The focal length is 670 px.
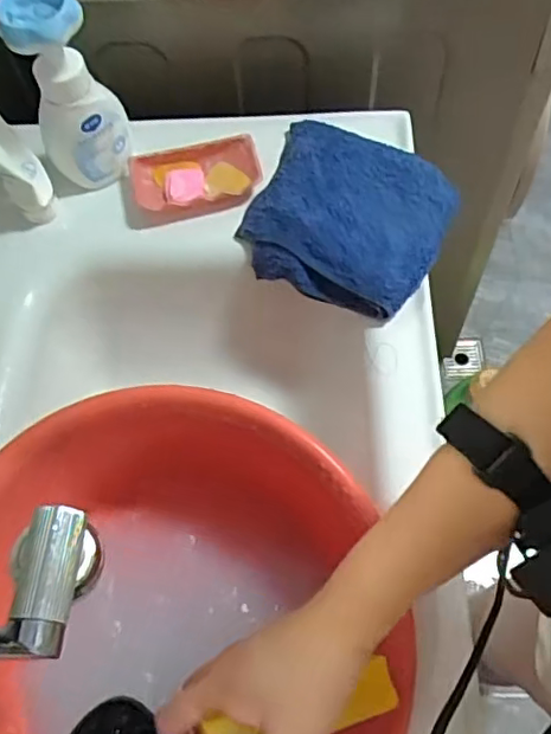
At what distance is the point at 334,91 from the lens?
2.619 feet

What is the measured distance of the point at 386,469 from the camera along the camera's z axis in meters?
0.59

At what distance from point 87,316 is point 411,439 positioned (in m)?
0.34

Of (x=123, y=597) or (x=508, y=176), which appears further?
(x=508, y=176)

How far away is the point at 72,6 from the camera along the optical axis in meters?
0.54

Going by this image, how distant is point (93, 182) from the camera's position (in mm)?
684

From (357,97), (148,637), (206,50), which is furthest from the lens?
(357,97)

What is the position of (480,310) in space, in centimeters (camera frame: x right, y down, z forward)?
(49.9, -13.7, 162.8)

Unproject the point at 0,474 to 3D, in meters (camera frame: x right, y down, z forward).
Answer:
(-0.205, 0.080, 0.496)

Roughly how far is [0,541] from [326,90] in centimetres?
60.8

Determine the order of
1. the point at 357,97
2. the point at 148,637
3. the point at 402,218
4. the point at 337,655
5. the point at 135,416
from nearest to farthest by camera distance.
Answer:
the point at 337,655
the point at 135,416
the point at 148,637
the point at 402,218
the point at 357,97

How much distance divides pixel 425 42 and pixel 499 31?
0.08 metres

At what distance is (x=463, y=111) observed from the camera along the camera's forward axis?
0.83m

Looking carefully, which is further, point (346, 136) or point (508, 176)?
point (508, 176)

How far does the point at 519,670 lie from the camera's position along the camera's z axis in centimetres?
74.6

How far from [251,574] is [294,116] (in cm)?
47.4

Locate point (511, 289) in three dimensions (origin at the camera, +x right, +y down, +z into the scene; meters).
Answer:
(0.569, -0.187, 1.616)

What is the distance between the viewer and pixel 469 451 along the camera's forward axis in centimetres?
34.9

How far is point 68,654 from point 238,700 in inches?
10.88

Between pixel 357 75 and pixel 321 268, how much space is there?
0.970 ft

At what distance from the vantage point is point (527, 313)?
1.61 metres

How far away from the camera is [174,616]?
0.57 m

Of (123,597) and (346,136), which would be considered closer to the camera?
(123,597)
